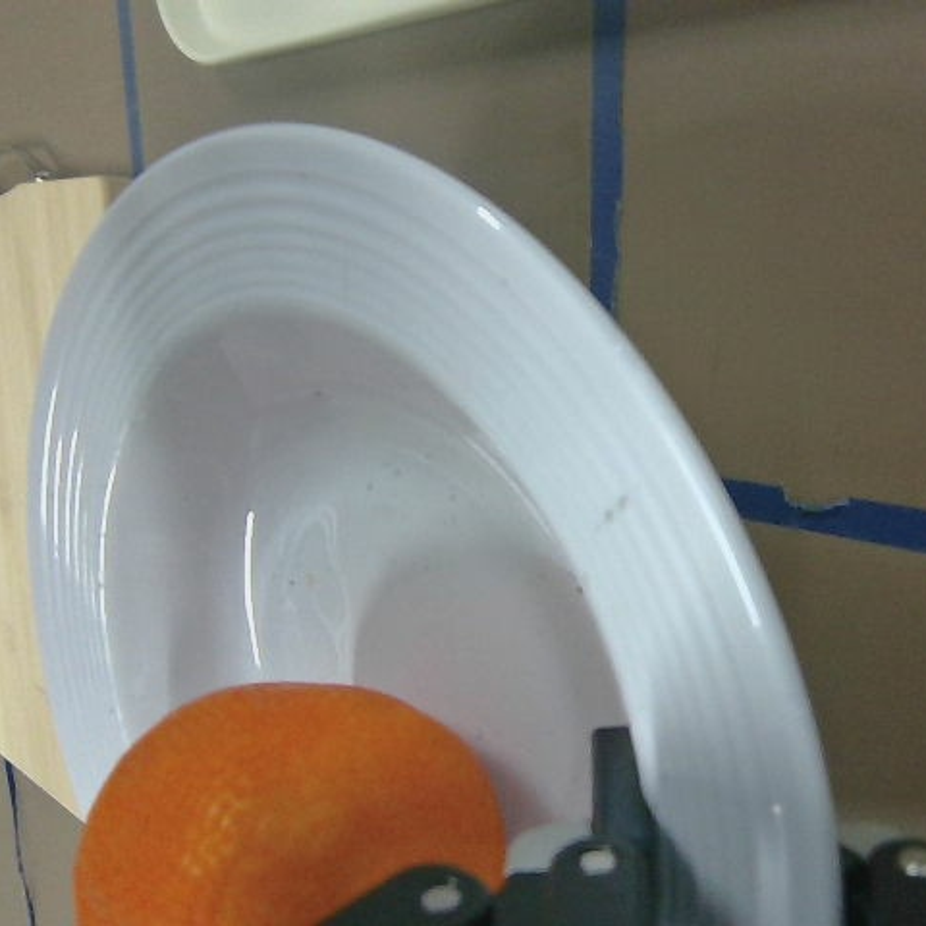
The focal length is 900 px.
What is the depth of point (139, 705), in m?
0.228
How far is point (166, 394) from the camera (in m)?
0.200
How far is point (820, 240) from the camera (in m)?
0.204
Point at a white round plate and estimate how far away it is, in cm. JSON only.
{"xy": [354, 442], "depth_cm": 19.0}
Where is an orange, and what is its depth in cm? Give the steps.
Position in the image: (271, 801)
Edges: (95, 804), (496, 804)
Span in pixels = 496 - 95 = 401 px
Real span ≈ 7.3 cm
Distance from the camera = focal length · real span / span in pixels = 900 · 7.3 / 401 = 16.4 cm
